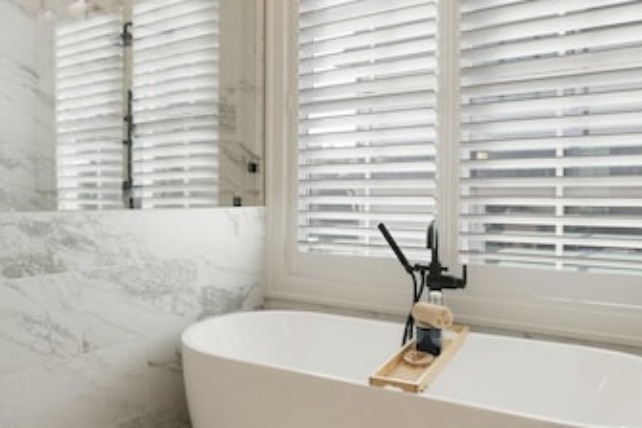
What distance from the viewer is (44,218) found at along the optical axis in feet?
5.89

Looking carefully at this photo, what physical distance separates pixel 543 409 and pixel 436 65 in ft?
4.30

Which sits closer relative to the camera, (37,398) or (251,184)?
(37,398)

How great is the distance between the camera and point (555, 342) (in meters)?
2.07

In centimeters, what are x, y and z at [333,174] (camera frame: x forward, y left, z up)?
(258, -5, 18)

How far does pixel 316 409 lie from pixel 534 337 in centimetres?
95

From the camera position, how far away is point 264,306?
281 centimetres

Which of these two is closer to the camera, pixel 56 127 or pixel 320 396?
pixel 320 396

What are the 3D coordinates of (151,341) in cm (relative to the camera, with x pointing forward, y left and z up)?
(218, 65, -49)

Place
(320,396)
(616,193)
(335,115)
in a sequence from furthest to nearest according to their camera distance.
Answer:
(335,115), (616,193), (320,396)

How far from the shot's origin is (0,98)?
2082mm

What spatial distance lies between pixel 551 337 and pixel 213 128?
5.38 ft

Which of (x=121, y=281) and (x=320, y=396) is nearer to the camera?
(x=320, y=396)

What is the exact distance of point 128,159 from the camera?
237 centimetres

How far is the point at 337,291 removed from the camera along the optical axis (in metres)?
2.60

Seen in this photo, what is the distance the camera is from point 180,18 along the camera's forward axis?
2.52m

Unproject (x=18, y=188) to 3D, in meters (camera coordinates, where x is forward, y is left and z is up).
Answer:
(1.94, 1.07, 0.09)

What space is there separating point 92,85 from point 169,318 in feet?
3.32

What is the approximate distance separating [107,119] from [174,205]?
461mm

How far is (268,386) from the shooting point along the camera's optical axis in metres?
1.71

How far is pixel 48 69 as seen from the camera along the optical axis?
7.20 ft

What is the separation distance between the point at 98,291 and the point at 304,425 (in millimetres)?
855

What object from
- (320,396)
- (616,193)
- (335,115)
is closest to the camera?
(320,396)
